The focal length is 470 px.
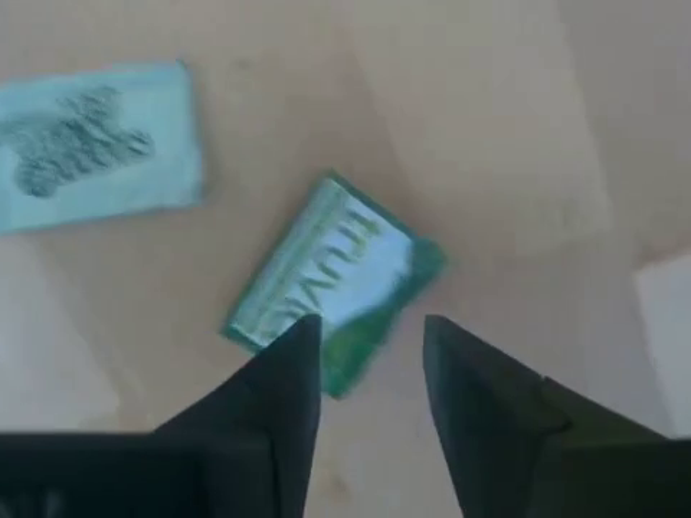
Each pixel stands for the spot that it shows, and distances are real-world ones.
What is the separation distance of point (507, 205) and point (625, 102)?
3.6 centimetres

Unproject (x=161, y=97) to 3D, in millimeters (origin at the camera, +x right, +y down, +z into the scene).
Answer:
(-43, -38, 107)

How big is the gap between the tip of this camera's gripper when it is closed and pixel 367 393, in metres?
0.026

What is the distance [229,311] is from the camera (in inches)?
4.76

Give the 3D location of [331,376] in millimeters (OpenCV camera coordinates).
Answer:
(-4, 32, 125)

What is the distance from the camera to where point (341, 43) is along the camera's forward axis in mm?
106

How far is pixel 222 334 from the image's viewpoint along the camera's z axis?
0.123 metres

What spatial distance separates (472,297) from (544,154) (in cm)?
3.9

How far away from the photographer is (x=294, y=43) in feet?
0.348

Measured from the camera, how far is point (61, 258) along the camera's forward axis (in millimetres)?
116

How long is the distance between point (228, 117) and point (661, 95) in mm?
103

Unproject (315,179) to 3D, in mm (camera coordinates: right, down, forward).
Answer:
(-7, -19, 113)

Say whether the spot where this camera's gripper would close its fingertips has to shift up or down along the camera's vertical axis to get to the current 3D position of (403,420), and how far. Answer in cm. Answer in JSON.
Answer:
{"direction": "down", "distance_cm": 2.7}

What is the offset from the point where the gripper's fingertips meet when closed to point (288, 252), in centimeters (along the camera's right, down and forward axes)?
(-2.1, -2.0, 0.8)

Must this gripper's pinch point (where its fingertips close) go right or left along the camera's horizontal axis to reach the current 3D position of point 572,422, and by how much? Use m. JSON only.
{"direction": "right", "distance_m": 0.022}

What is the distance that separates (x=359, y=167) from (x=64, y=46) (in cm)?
7.4

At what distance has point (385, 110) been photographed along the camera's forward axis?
110 mm

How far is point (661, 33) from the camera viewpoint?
0.108 m

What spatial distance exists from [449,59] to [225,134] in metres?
0.055

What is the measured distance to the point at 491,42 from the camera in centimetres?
10.7

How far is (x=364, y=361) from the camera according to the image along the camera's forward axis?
12.5 cm
